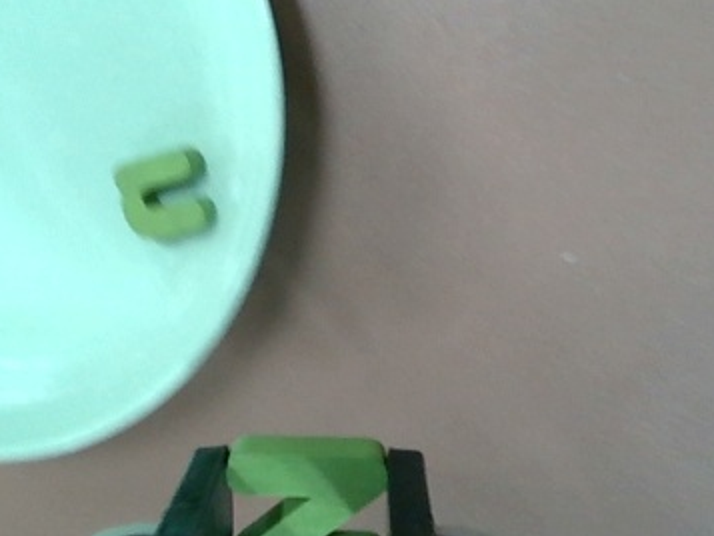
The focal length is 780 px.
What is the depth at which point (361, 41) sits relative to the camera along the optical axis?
20.3 centimetres

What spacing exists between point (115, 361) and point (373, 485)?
4.04 inches

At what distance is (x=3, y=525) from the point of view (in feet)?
0.854

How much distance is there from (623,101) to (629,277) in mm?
45

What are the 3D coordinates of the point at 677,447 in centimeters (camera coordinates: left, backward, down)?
(-8.5, -20.7, 4.7)

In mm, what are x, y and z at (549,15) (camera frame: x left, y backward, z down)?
(-48, -192, -64)

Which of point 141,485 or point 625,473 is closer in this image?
point 625,473

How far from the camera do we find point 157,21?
0.210 metres

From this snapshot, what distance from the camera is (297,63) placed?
0.208 meters

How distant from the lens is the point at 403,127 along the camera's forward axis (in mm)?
205

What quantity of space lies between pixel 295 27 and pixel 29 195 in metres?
0.095

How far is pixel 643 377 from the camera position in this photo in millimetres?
205

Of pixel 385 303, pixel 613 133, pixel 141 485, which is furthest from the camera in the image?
pixel 141 485

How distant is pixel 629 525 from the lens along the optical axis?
0.214m

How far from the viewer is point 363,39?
0.203m

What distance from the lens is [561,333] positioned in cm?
20.7

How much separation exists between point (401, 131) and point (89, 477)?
14.8cm

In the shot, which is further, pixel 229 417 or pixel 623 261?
pixel 229 417

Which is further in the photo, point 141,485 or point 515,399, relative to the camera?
point 141,485

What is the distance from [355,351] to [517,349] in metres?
0.045

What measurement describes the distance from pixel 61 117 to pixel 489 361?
0.141 meters

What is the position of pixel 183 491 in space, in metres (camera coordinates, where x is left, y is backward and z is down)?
(0.032, -0.144, 0.041)

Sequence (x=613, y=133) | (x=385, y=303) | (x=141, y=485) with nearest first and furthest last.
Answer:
(x=613, y=133)
(x=385, y=303)
(x=141, y=485)
